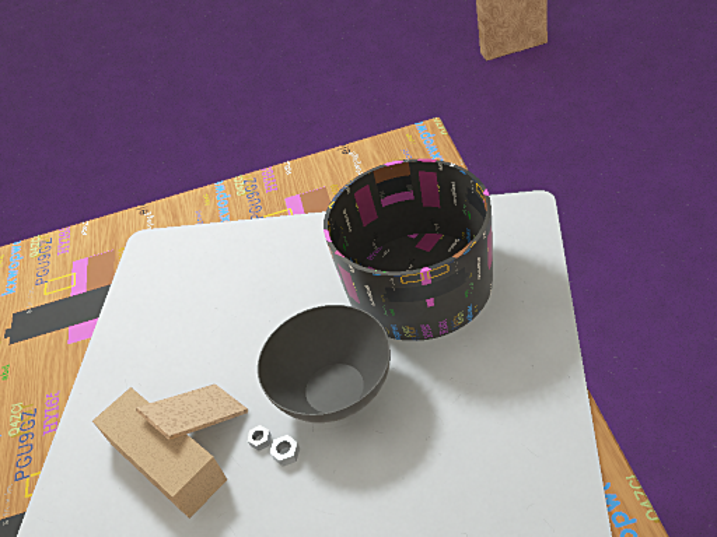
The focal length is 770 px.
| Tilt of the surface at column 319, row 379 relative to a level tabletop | 1° |
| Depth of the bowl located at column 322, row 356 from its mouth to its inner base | 4.3 cm |
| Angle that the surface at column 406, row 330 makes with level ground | 86° |
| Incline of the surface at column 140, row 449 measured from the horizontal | 0° |
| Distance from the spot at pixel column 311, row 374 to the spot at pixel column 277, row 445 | 7.1 cm |
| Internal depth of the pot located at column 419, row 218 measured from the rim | 8.6 cm |
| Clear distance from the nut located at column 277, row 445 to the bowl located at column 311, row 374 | 1.7 cm |
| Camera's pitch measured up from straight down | 45° |
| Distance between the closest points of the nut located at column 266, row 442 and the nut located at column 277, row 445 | 0.7 cm |
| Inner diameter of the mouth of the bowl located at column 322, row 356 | 10.4 cm |
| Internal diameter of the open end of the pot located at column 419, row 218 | 13.2 cm |
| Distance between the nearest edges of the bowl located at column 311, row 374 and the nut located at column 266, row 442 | 2.4 cm |
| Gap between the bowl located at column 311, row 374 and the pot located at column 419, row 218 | 0.9 cm |
